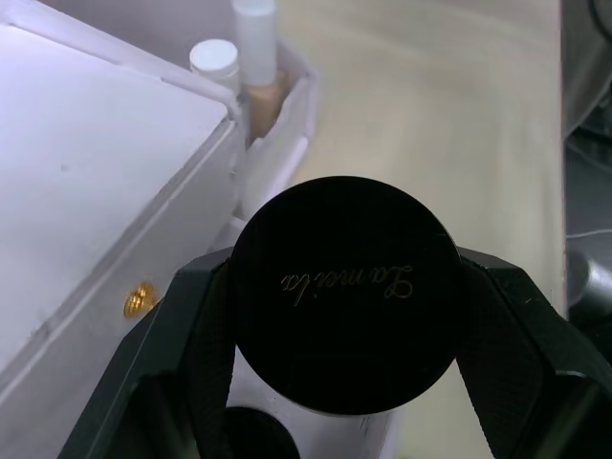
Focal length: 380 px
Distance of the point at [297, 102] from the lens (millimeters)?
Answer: 257 millimeters.
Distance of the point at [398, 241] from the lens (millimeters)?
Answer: 80 millimeters.
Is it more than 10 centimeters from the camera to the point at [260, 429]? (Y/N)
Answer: Y.
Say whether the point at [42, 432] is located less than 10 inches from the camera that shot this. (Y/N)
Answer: Y.
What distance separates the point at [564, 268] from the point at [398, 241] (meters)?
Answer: 0.256 meters.
